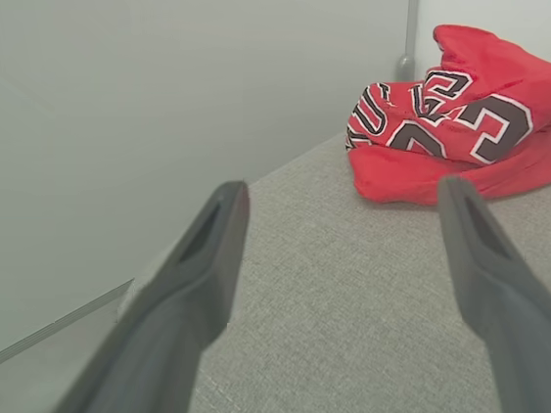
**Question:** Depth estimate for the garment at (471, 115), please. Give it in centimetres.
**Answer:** 30.4 centimetres.

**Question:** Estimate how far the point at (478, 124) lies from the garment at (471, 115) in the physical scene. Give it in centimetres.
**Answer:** 0.8 centimetres.

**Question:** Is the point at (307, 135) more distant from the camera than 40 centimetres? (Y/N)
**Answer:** Y.

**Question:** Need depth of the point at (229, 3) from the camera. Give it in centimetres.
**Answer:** 58.9 centimetres.

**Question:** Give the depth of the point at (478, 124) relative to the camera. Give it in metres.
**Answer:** 0.301 metres.

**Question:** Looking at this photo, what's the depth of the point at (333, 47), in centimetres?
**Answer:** 74.1 centimetres.

